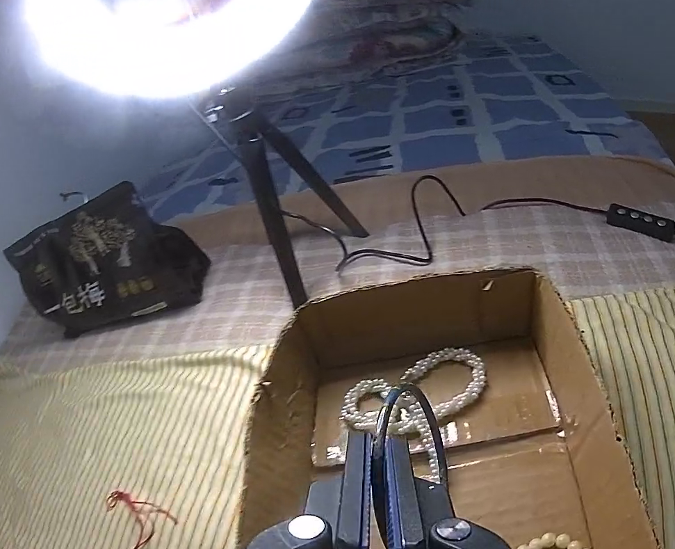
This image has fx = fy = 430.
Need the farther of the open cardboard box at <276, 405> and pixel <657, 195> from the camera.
pixel <657, 195>
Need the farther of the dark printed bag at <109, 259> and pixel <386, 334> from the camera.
dark printed bag at <109, 259>
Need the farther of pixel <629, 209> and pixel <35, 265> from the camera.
pixel <35, 265>
